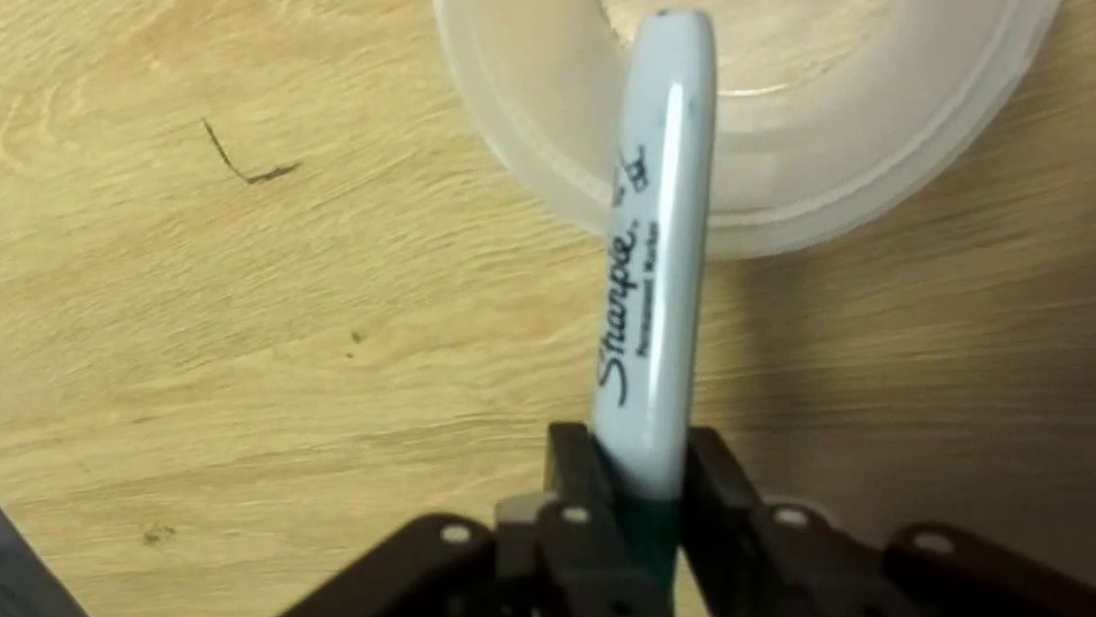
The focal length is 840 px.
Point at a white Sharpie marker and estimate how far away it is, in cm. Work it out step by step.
Location: (664, 252)
Opposite edges: (607, 294), (699, 302)
Size in the image = sqrt((699 - 607)^2 + (302 - 294)^2) = 92 px
Real size ≈ 1.6 cm
Distance = focal length * real size / size in the image = 840 * 1.6 / 92 = 14.6 cm
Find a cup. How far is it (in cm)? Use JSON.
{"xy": [827, 200], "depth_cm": 18.5}
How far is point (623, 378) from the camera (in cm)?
14.9
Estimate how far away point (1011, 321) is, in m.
0.256
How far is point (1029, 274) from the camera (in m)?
0.247
